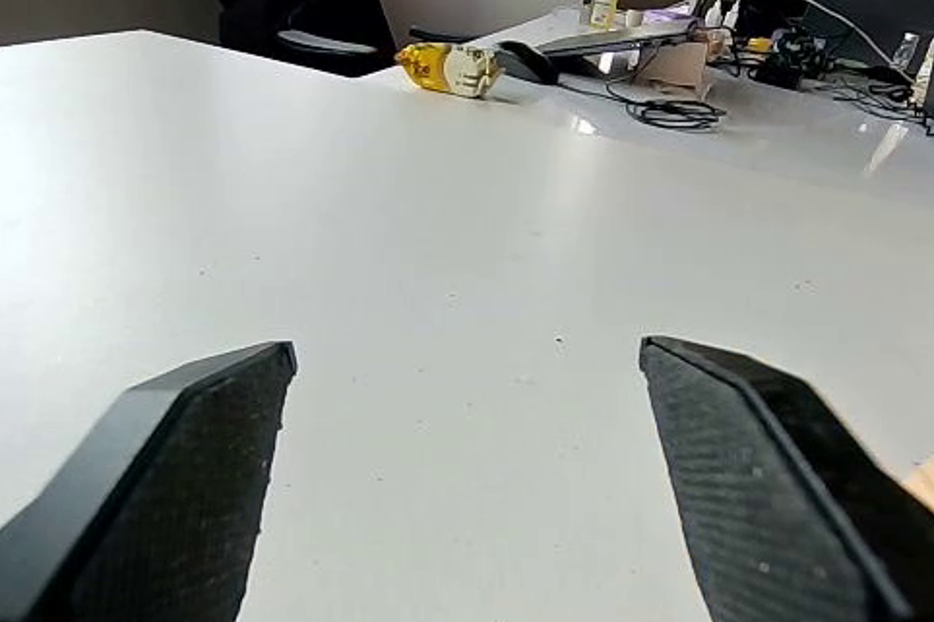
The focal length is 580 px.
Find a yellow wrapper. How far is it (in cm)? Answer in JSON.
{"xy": [440, 66], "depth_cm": 57.9}
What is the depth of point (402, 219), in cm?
32.6
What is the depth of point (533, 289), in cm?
28.4
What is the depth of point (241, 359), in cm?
8.7
